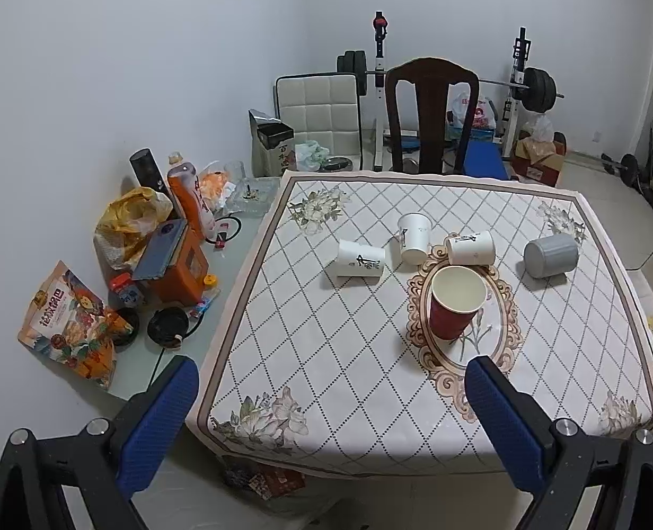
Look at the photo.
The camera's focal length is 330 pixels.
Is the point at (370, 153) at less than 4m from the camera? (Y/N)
Y
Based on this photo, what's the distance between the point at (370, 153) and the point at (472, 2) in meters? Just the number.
1.47
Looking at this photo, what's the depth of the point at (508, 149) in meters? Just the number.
2.10
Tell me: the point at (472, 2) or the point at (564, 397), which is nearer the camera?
point at (564, 397)
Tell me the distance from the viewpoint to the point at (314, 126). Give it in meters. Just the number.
1.54
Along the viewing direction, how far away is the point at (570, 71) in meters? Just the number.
1.72
